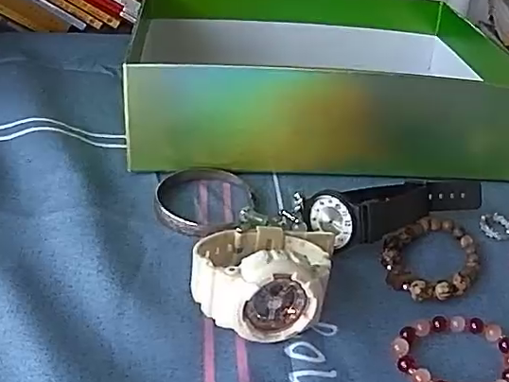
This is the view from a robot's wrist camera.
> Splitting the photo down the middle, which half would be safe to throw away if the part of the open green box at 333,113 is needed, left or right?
Left.
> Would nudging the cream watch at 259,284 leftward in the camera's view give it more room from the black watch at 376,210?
Yes.
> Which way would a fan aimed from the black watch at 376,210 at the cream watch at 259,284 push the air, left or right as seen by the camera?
Left.
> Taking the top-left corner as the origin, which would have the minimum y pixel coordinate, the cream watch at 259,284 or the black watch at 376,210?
The black watch.
